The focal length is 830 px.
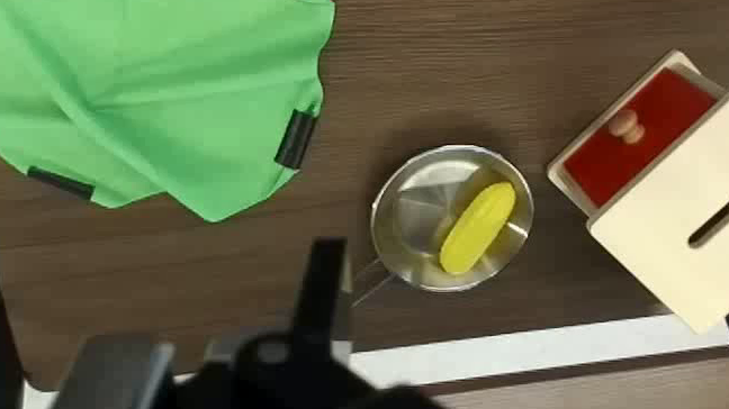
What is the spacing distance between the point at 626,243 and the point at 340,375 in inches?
21.35

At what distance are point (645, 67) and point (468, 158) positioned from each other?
16.5cm

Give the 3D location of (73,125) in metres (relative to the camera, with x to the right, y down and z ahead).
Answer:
(-0.213, -0.059, 0.631)

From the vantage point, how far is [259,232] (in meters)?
0.71

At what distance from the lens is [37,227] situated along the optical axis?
68.9cm

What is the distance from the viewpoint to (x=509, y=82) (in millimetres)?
663

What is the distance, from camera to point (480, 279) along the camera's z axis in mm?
737

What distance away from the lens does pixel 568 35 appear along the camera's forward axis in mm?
648

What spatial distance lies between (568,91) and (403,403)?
0.61 meters

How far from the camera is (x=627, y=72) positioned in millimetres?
666

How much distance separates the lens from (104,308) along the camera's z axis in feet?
2.40

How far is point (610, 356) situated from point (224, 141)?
1.23 m

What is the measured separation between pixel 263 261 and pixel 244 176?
83 millimetres

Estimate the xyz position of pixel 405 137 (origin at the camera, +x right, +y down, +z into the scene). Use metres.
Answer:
(0.035, -0.055, 0.678)

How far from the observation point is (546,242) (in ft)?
2.42

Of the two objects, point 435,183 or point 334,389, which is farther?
point 435,183

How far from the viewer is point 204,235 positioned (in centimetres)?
70.6

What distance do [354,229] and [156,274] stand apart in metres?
0.17

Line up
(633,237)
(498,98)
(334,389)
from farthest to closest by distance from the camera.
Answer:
(498,98), (633,237), (334,389)

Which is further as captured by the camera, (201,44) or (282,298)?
(282,298)

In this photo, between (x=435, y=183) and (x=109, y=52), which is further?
(x=435, y=183)

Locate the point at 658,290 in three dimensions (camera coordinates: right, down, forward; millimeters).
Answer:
(235, 69, 644)

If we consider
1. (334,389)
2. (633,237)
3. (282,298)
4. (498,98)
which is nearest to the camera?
(334,389)
